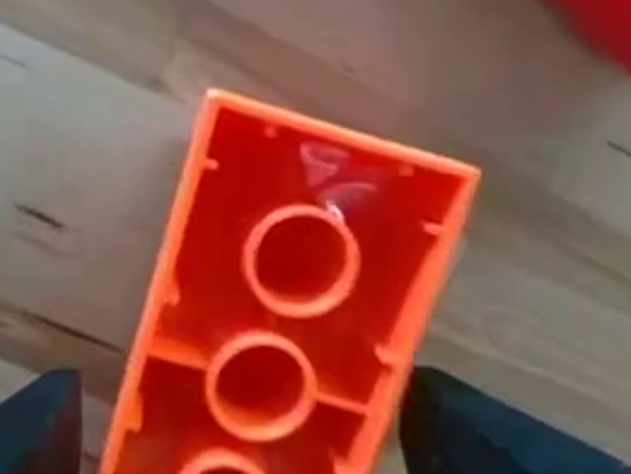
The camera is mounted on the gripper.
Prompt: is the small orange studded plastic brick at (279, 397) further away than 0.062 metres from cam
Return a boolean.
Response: True

